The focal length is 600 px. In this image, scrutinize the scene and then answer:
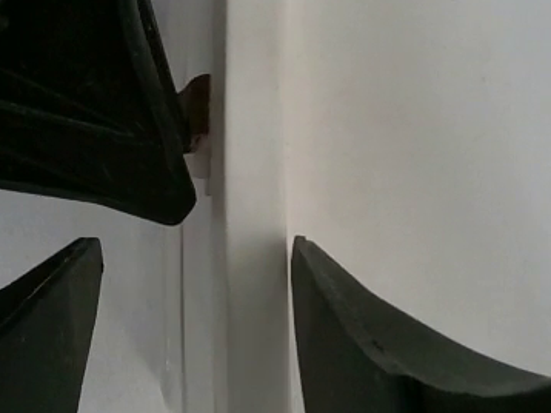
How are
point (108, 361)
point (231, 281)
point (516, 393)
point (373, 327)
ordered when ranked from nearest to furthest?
point (516, 393), point (373, 327), point (231, 281), point (108, 361)

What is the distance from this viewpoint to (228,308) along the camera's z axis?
0.474 feet

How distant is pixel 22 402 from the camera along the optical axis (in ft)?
0.301

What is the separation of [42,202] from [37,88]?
0.828 ft

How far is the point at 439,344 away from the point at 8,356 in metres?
0.062

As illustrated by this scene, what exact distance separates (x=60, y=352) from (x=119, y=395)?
282mm

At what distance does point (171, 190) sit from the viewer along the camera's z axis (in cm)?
17.2

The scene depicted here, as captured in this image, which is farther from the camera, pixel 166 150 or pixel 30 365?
pixel 166 150

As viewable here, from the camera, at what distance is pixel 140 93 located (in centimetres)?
14.9

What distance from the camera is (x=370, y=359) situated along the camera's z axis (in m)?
0.078

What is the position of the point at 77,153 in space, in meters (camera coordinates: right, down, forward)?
(-0.052, -0.014, 0.154)

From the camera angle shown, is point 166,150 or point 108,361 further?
point 108,361

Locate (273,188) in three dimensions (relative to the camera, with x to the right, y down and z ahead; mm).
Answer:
(-1, -5, 153)

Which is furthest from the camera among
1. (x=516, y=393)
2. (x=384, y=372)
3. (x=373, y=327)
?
(x=373, y=327)

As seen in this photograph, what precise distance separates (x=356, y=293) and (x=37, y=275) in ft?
0.193

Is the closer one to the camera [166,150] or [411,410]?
[411,410]

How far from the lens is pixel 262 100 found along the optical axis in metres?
0.153

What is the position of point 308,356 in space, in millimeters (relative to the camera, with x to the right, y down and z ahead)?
(7, 31, 127)

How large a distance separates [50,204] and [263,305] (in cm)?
26.6

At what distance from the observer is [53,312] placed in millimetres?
107

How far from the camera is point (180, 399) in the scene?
0.383 metres

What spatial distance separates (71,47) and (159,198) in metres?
0.053

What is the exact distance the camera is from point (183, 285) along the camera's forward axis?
389 mm
